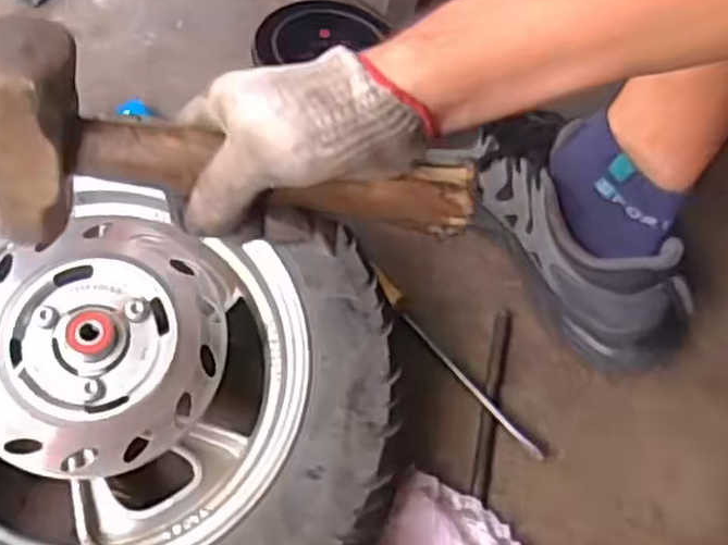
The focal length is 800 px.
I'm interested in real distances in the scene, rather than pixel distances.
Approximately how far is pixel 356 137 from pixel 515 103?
0.08m

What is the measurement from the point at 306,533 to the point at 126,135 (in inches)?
9.39

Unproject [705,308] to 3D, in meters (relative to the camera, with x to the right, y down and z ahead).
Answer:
(0.266, 0.023, 0.721)

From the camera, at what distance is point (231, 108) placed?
1.226ft

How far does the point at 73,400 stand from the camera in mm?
466

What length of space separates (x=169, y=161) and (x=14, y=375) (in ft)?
0.60

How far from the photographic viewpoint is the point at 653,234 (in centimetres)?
60.4

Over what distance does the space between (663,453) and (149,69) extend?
531 mm

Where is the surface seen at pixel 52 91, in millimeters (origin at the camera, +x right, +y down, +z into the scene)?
(-139, -81, 335)

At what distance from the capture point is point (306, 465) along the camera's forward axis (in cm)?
48.4

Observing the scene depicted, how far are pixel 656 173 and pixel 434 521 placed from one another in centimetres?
27.3

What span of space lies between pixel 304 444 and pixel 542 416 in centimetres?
21.9

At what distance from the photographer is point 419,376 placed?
62.2cm

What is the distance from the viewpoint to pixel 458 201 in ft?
1.36

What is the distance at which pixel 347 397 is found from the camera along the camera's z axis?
508 millimetres

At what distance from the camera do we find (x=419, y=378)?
62.1cm

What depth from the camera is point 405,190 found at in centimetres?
40.9

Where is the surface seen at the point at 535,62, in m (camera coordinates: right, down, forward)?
(0.073, -0.093, 0.363)
